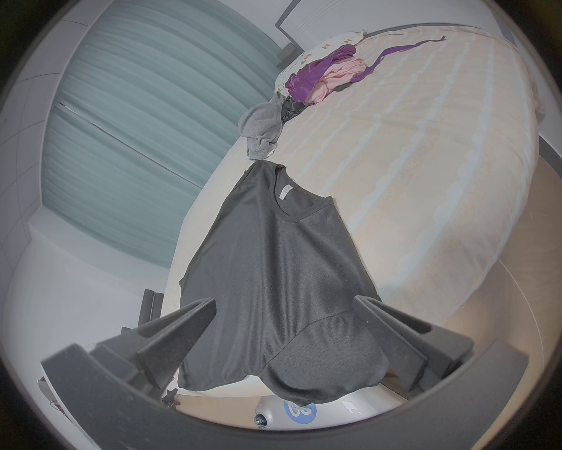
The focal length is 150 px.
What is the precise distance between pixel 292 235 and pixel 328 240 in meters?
0.06

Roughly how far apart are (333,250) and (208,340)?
32.4 centimetres

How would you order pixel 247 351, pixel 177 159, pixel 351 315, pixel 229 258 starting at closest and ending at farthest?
pixel 351 315 → pixel 247 351 → pixel 229 258 → pixel 177 159

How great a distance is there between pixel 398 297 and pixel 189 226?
3.714 feet

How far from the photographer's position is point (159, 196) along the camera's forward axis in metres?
1.49

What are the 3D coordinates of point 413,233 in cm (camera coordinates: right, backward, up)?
(12.6, -11.5, -0.8)

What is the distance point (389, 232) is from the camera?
13.4cm

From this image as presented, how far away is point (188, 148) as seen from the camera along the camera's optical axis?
132.1 centimetres

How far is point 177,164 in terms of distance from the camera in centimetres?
137.0

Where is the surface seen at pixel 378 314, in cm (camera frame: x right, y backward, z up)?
(5.0, -6.2, -4.6)

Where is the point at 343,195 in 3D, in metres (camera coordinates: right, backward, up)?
(0.086, -0.195, 0.040)

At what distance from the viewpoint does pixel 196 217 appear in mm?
907

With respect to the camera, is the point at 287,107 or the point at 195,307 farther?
the point at 287,107

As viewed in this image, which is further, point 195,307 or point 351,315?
point 351,315

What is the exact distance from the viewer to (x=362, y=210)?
0.17 meters

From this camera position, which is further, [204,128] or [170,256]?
[170,256]

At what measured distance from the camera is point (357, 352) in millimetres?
105

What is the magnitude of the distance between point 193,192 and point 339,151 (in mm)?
1811

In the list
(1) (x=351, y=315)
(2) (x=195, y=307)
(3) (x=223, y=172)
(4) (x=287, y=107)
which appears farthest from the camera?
(3) (x=223, y=172)

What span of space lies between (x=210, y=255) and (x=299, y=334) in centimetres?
35.9

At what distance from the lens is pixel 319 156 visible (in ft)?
0.88

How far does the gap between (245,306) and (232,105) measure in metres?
1.70

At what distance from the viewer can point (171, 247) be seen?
2010 mm
